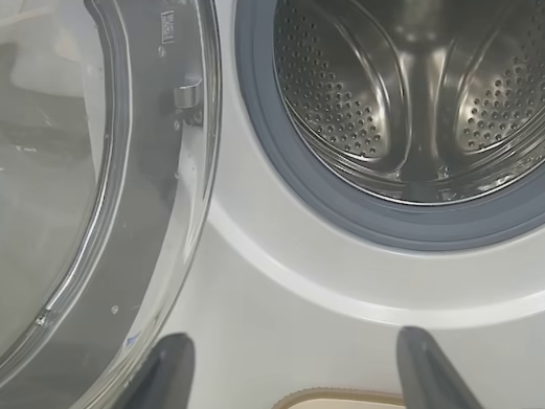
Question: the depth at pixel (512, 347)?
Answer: 47.0 cm.

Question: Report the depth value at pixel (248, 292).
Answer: 49.0 cm.

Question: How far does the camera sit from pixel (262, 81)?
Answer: 40.9 cm.

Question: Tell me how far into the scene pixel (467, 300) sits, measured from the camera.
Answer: 47.3 cm.

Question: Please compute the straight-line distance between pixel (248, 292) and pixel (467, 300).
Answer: 20.7 cm.

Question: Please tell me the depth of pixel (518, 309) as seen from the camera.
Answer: 45.6 cm.

